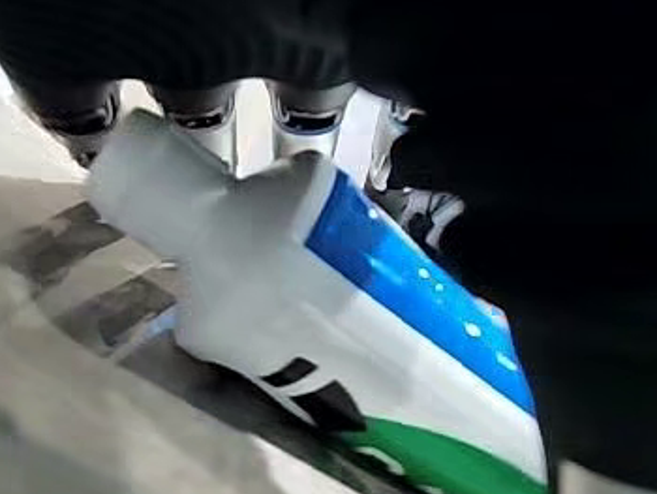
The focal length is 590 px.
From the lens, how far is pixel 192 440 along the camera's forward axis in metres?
0.120

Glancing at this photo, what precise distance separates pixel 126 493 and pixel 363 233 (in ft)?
0.253

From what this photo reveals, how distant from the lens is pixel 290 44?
3.24 inches

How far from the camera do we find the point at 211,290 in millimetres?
132

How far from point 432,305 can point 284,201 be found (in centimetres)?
4.5

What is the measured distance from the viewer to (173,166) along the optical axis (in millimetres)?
123

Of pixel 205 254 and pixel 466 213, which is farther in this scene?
pixel 205 254

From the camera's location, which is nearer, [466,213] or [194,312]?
[466,213]

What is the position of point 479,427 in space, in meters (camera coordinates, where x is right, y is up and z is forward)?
(0.037, -0.045, 0.145)

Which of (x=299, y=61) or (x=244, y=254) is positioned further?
(x=244, y=254)

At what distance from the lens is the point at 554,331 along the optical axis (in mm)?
63

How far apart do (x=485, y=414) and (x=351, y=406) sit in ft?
0.108

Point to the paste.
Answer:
(299, 277)

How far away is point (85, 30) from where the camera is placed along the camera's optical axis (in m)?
0.083

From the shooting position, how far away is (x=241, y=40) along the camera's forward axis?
0.083 m

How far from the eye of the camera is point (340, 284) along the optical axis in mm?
136

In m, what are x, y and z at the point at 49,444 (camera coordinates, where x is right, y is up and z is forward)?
(-0.051, -0.036, 0.099)

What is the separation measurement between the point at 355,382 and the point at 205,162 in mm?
62
